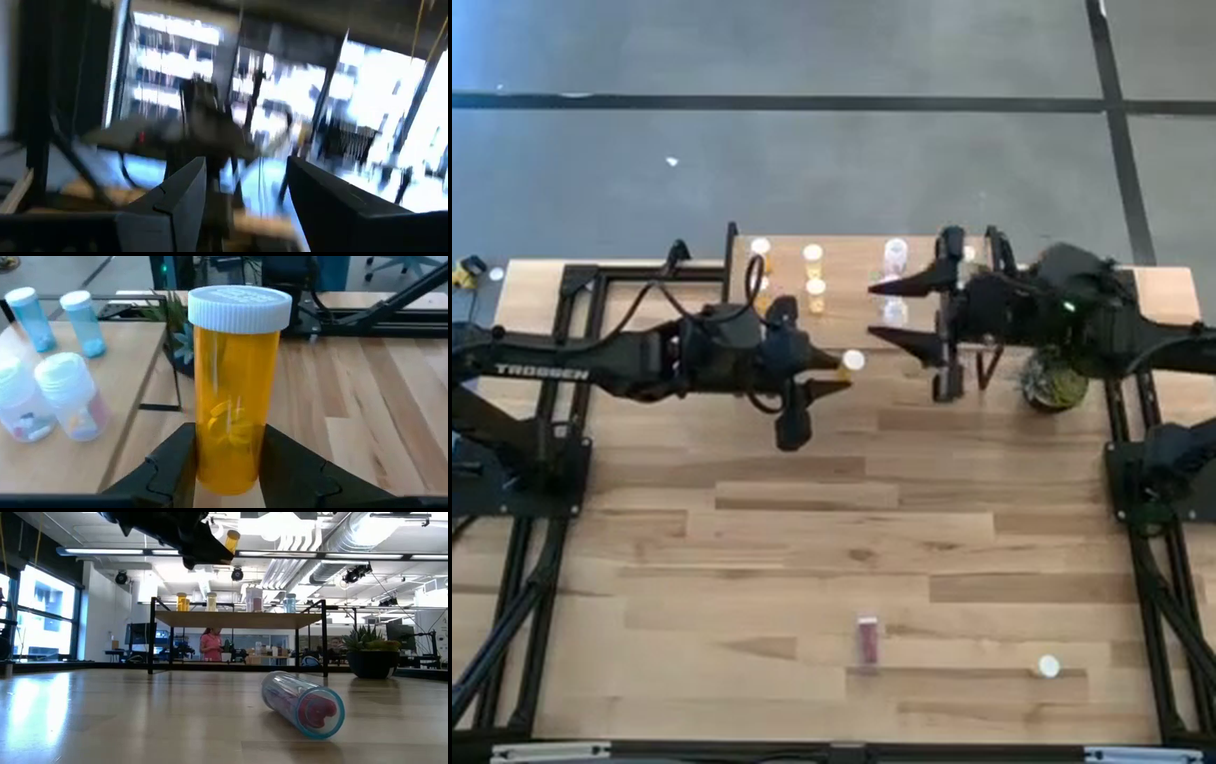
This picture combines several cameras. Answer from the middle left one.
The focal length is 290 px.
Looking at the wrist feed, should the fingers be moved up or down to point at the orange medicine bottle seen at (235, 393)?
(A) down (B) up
B
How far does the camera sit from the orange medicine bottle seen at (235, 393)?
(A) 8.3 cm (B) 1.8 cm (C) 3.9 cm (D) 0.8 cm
A
